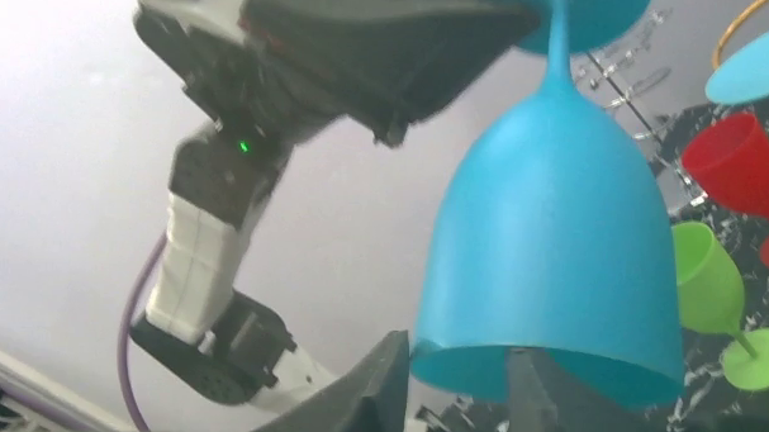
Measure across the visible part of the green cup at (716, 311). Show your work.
Physical span ≈ 5.7 cm
Opposite edges: (692, 330), (744, 291)
Span in the image = √((744 − 692)² + (330 − 291)²) = 65 px
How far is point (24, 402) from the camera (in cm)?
70.9
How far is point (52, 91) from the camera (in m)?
0.719
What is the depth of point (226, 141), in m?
0.341
